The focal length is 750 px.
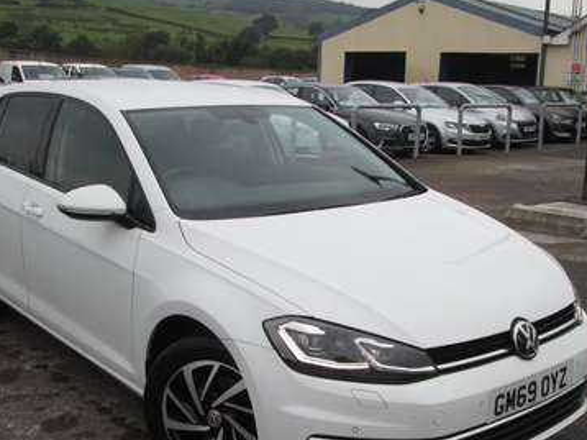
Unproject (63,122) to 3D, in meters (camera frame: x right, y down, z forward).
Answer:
(-1.23, -0.52, 4.13)

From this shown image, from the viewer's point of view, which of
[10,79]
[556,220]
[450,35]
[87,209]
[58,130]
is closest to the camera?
[87,209]

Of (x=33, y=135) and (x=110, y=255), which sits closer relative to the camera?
(x=110, y=255)

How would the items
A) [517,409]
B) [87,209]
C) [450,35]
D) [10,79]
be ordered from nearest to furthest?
[517,409]
[87,209]
[10,79]
[450,35]

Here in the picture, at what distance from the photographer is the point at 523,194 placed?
11.1m

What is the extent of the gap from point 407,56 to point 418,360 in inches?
1243

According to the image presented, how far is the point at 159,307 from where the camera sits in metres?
3.04

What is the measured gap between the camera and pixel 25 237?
162 inches

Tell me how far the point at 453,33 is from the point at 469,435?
3008cm

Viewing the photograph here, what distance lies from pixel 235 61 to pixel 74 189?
66.8 metres

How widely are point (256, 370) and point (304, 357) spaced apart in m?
0.19

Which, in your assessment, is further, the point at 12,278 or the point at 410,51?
the point at 410,51

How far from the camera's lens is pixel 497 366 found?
103 inches

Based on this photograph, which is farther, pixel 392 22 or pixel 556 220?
pixel 392 22

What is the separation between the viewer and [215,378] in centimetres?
285

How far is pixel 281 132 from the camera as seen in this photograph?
4.07 meters

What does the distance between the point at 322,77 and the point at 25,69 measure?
15.5 m

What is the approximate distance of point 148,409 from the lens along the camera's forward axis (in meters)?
3.09

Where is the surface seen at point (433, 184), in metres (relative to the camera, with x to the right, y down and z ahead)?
(2.25, -0.56, 12.04)

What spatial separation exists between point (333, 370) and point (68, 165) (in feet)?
6.93

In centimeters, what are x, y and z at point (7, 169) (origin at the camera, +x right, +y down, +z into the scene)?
(-165, -28, 448)

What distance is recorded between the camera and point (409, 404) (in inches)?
96.1

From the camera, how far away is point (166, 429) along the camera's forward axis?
306 cm
